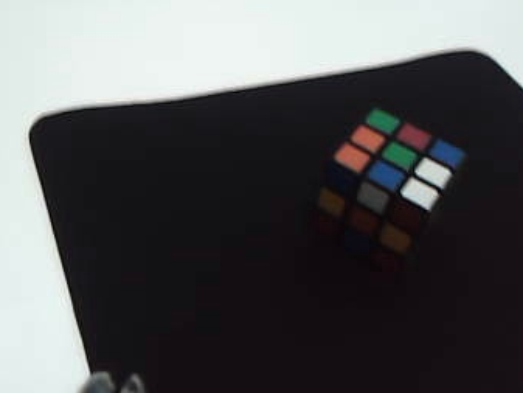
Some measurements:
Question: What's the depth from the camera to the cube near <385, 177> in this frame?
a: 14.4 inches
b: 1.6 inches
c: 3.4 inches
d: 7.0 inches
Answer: a

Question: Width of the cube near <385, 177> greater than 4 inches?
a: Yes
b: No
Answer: b

